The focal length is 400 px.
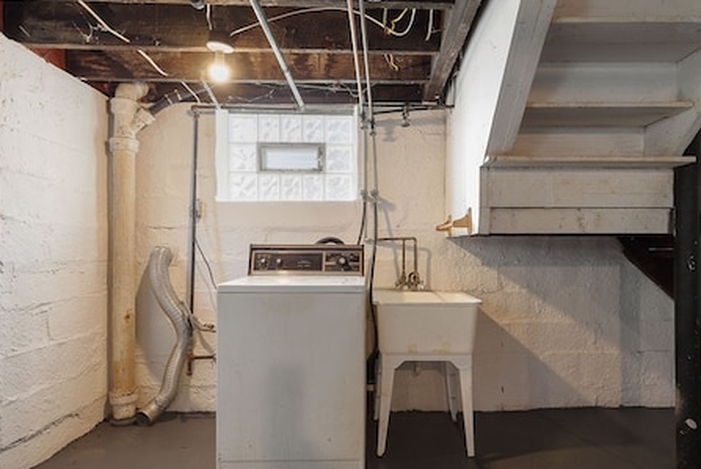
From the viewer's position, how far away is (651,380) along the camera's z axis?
7.77 ft

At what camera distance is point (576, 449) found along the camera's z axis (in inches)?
75.3

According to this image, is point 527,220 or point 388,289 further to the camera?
point 388,289

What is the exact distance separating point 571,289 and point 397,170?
132 cm

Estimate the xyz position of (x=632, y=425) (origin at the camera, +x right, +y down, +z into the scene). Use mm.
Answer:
(1613, 1091, 2129)

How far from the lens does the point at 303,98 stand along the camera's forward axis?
260 centimetres

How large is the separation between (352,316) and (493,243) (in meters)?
1.21

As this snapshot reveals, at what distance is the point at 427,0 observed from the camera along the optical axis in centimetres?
154

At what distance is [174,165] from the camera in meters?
2.60

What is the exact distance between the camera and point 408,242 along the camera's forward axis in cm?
251

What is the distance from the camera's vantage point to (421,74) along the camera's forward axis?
2241 mm

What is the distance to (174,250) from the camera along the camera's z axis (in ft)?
8.38

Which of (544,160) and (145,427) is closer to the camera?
(544,160)

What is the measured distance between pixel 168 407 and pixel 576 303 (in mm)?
2580

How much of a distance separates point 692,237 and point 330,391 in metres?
1.62

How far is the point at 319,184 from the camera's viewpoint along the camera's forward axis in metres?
2.68

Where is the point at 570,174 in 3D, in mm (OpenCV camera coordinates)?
(910, -242, 1614)

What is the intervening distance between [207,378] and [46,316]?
90 centimetres

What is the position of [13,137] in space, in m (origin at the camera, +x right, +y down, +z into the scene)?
(-1.44, -0.41, 1.89)

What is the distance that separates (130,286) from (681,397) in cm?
283
